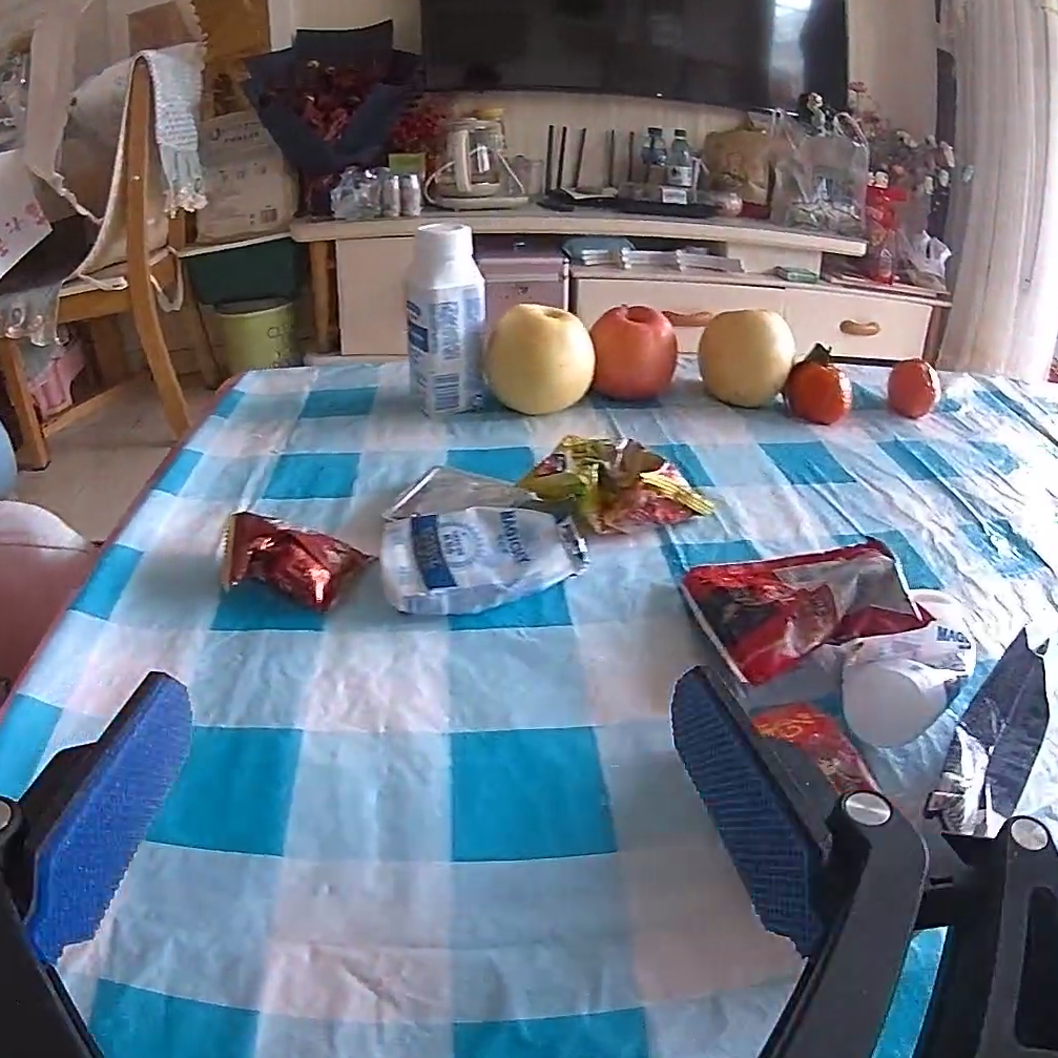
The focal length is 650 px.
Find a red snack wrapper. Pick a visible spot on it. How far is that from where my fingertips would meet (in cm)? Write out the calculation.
Where the fingertips would meet: at (435, 670), depth ≈ 13.1 cm
Red snack wrapper: at (301, 562), depth ≈ 29.1 cm
Ahead = object depth - fingertip depth = 29.1 - 13.1 = 16.0 cm
Right of the fingertips ≈ -6.2 cm
Down from the fingertips ≈ -0.7 cm
Straight-line distance = √(ahead² + right² + down²) = √(16.0² + (-6.2)² + (-0.7)²) = 17.2 cm
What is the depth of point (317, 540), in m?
0.31
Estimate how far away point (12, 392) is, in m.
1.29
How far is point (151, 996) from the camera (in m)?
0.14
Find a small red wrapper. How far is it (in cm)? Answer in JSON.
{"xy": [843, 758], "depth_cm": 17.8}
